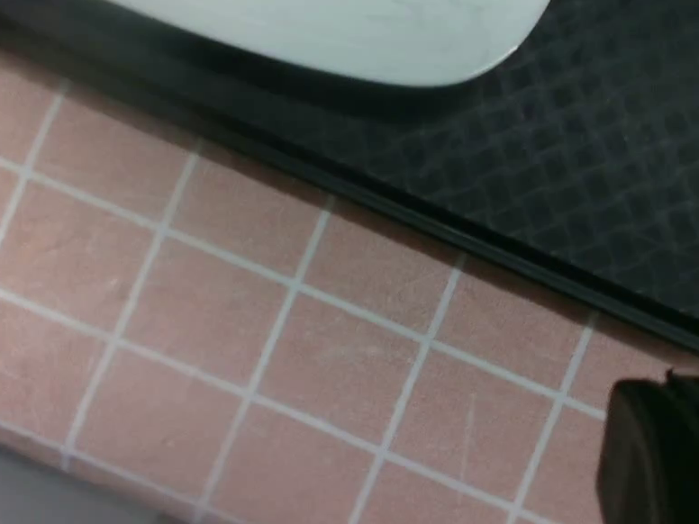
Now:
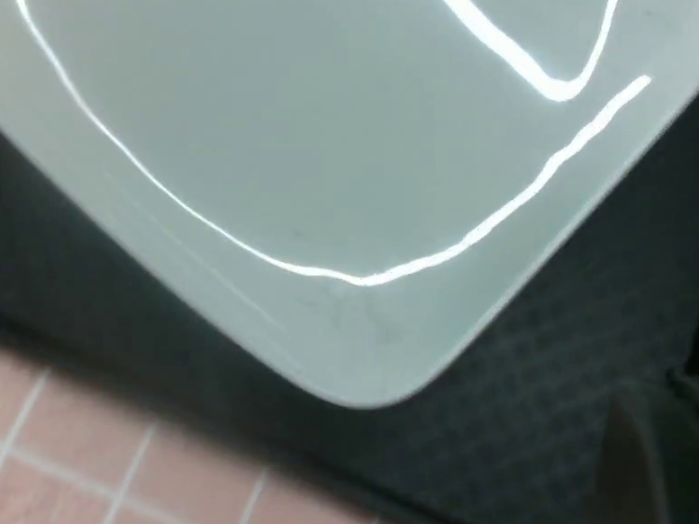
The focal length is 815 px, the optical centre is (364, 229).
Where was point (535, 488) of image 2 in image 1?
[654, 224]
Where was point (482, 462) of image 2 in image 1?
[591, 193]
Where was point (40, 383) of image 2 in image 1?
[58, 100]
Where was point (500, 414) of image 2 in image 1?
[617, 137]
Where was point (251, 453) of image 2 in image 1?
[313, 181]
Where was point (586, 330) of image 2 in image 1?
out of view
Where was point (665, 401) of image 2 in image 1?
on the gripper
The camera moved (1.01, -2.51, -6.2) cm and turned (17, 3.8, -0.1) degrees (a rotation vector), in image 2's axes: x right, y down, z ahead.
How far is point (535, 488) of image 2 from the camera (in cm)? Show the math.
In image 1: (654, 224)
Lens distortion: small
Corrected for the turn = (654, 224) rotated by (-17, -3.8, 0.1) degrees = (605, 471)
Disparity in x = 605 - 535 = 70 px
Pixels from centre = 605 - 364 = 241 px
Depth = (focal length · move right - pixels from centre · move ahead) / disparity = (815 · 1.01 - 241 · (-6.2)) / 70 = (823.15 - (-1494.2)) / 70 = 2317.35 / 70 = 33.1 cm
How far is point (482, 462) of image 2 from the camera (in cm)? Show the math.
In image 1: (591, 193)
Lens distortion: small
Corrected for the turn = (591, 193) rotated by (-17, -3.8, 0.1) degrees = (539, 438)
Disparity in x = 539 - 482 = 57 px
Pixels from centre = 539 - 364 = 175 px
Depth = (focal length · move right - pixels from centre · move ahead) / disparity = (815 · 1.01 - 175 · (-6.2)) / 57 = (823.15 - (-1085)) / 57 = 1908.15 / 57 = 33.5 cm
